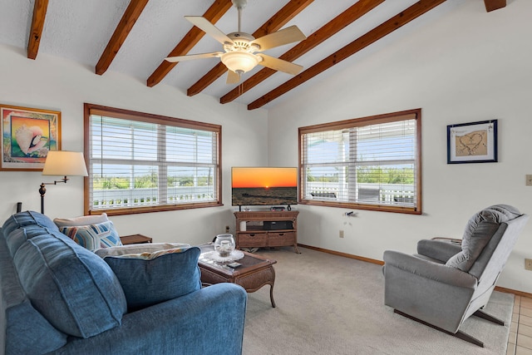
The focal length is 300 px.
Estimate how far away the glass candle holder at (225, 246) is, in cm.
271.1
